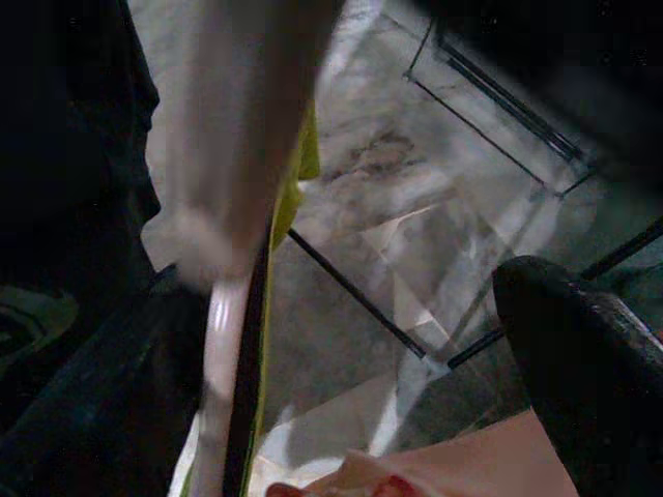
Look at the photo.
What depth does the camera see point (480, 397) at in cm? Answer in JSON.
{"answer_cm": 87.2}
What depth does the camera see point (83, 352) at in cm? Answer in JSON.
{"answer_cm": 6.3}
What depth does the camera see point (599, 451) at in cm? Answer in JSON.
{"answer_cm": 6.9}
